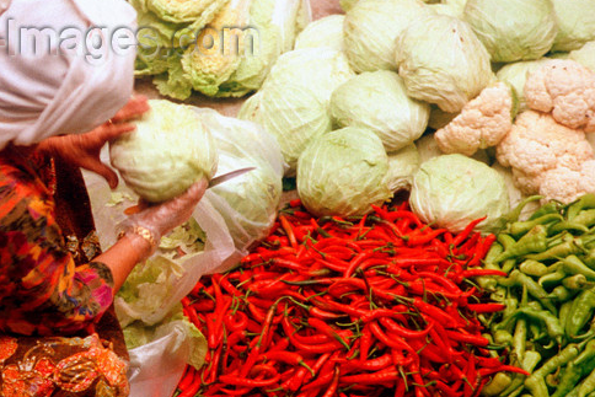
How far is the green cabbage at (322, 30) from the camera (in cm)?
398.4
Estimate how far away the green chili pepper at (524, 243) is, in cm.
316.0
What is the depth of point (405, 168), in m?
3.596
